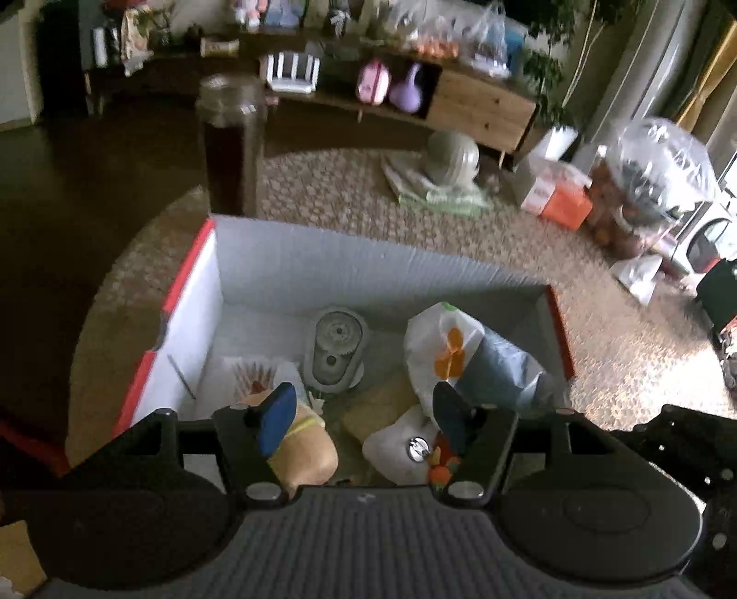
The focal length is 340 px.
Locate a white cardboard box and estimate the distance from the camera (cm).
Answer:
(295, 272), 27.4 cm

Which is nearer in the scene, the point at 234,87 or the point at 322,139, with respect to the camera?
the point at 234,87

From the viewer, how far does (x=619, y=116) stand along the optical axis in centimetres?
121.8

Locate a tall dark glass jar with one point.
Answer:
(231, 148)

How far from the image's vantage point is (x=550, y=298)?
256 mm

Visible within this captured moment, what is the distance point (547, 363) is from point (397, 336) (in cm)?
14.3

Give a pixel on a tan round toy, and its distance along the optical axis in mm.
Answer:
(309, 454), 182 mm

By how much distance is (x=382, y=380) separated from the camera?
299mm

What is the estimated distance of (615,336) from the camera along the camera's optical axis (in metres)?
0.410

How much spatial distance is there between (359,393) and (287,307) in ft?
0.329

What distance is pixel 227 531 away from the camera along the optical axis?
48mm

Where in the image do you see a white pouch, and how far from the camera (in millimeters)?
(401, 449), 214 millimeters

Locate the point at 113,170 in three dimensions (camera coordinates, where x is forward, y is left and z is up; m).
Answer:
(1.178, 1.155, 0.625)

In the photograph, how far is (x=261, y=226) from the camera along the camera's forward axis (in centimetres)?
23.7

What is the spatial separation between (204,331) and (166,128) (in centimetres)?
174.7

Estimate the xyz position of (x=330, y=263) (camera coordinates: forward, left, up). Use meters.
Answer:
(0.263, 0.027, 0.034)

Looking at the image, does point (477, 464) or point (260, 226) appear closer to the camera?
point (477, 464)

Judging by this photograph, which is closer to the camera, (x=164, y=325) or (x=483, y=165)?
(x=164, y=325)

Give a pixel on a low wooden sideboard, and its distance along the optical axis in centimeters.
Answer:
[479, 106], 139.1 centimeters

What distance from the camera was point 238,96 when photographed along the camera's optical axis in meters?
0.245

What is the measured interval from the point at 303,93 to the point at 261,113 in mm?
1534

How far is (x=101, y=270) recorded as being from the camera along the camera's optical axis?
0.909 meters
